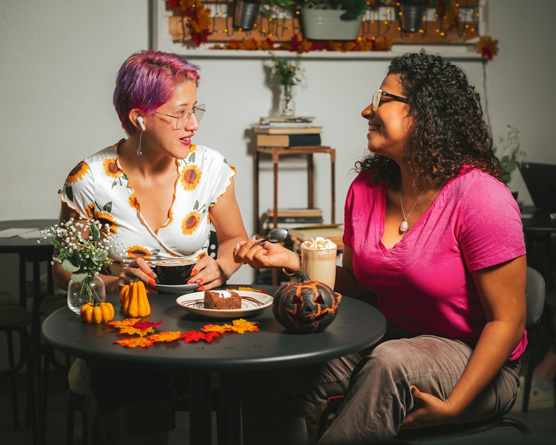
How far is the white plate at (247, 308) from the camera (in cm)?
152.8
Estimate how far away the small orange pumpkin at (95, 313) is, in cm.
143.2
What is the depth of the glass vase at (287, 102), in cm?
356.1
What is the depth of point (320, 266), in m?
1.614
